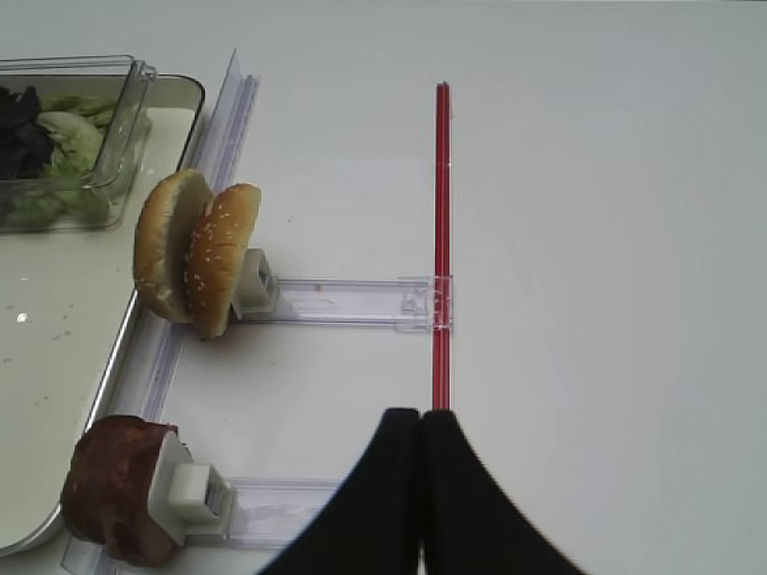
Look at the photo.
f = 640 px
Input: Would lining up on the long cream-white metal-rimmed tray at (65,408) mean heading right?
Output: No
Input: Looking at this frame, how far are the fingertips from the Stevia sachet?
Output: The camera can't see the Stevia sachet from here.
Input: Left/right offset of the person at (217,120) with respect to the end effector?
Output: I can't find the person in this picture.
